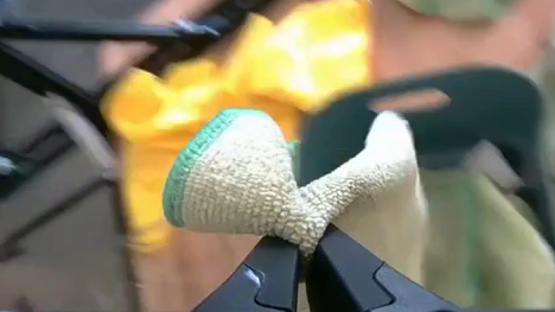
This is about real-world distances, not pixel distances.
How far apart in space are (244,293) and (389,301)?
2.3 cm

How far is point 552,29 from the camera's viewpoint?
398 mm

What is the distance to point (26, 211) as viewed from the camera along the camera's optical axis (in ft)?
7.318

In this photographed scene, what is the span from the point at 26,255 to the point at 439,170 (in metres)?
2.362

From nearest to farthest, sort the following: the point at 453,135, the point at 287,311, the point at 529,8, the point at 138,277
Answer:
the point at 287,311 → the point at 453,135 → the point at 529,8 → the point at 138,277

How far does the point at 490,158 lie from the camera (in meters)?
0.361

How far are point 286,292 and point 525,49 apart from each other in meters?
0.442

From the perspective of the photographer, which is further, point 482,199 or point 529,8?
point 529,8

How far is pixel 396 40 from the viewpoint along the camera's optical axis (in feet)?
1.550

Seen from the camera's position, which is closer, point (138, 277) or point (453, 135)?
point (453, 135)

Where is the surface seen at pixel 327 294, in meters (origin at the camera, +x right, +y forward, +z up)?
(0.010, 0.078, -0.029)

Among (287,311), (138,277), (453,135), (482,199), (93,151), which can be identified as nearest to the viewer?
(287,311)

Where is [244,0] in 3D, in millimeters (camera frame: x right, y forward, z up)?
(-50, 600, 237)

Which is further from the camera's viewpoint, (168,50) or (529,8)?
(168,50)

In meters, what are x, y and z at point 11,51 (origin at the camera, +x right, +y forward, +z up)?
(-0.355, 0.511, 0.139)

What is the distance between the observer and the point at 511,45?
1.344 feet

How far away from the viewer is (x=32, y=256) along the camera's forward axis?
205.4 centimetres

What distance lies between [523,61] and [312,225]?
407mm

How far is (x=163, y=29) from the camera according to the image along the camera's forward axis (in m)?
0.572

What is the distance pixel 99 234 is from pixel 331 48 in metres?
1.777

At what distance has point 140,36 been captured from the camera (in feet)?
1.848

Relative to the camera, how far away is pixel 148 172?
1.817 feet

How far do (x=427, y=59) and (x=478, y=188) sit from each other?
20.5 cm
